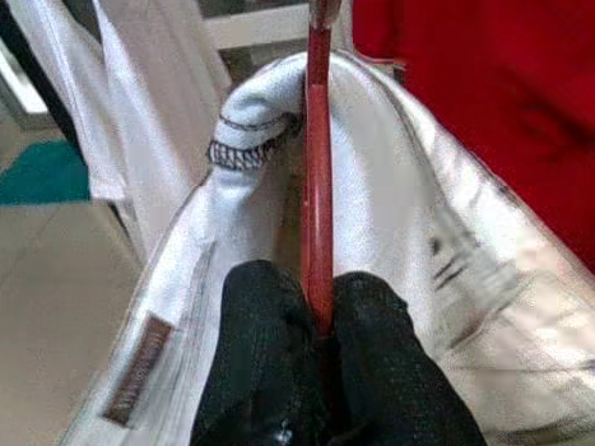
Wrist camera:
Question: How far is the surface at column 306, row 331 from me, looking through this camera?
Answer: About 7.6 cm

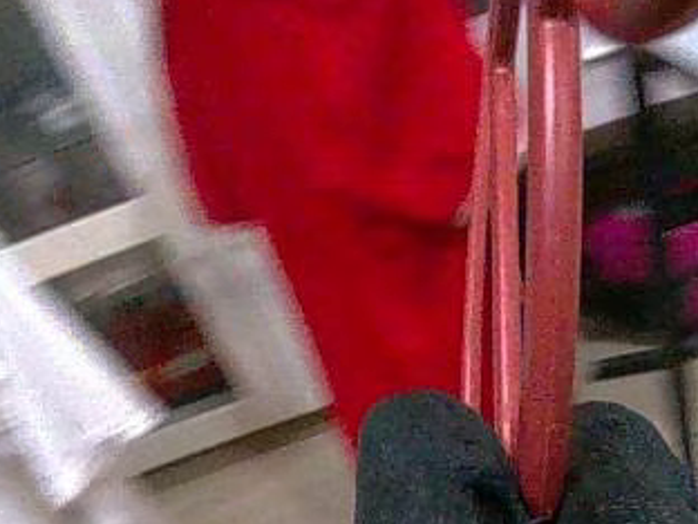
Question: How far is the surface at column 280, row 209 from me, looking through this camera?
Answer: About 85.9 cm

